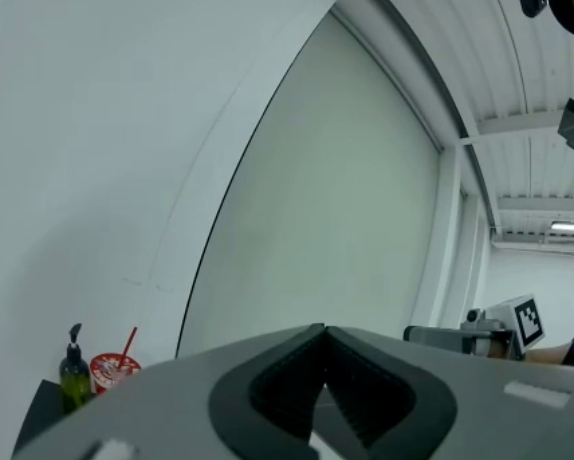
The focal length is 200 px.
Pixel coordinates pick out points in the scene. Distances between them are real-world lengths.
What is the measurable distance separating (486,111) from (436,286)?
1752 millimetres

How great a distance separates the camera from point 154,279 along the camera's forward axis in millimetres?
422

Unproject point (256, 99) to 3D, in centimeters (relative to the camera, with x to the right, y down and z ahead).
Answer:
(-9.5, -36.1, 51.8)

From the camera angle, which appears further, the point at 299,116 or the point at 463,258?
the point at 463,258

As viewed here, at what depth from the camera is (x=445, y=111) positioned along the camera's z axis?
123.8cm

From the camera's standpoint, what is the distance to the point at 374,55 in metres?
1.009

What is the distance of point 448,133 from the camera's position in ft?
4.587

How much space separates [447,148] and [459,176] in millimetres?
320

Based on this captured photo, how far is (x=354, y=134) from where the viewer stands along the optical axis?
3.093ft

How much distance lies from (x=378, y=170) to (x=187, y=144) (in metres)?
0.976

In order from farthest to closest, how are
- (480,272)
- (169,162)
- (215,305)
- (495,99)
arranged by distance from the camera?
1. (480,272)
2. (495,99)
3. (215,305)
4. (169,162)

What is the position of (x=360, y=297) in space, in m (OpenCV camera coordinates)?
(0.381, 0.362, 1.002)

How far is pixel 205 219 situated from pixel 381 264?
0.989 m

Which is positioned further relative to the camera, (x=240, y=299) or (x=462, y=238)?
(x=462, y=238)

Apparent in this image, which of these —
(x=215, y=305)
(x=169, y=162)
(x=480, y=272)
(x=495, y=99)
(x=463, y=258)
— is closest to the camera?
(x=169, y=162)

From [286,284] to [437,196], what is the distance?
1633 millimetres

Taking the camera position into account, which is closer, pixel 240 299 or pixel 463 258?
pixel 240 299

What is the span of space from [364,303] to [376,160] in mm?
815

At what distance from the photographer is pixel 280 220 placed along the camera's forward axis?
0.753 meters

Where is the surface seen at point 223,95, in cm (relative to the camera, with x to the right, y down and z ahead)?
(-17.7, -34.6, 47.7)

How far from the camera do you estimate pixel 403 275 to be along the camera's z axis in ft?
4.066

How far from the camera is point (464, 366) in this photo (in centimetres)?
5.1

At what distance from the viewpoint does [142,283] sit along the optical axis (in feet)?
1.343
